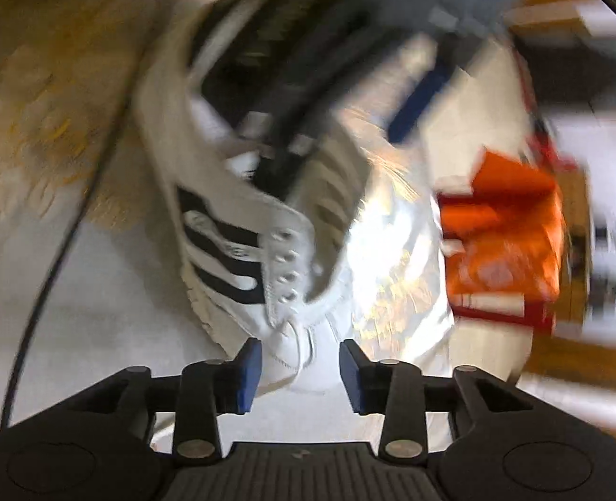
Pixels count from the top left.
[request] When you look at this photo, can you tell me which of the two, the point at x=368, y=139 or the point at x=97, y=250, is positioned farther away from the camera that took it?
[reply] the point at x=368, y=139
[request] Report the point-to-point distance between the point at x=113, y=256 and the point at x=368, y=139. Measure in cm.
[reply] 22.5 cm
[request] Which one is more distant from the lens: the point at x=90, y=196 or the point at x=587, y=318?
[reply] the point at x=587, y=318
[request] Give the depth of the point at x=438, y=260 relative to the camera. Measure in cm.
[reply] 38.2 cm
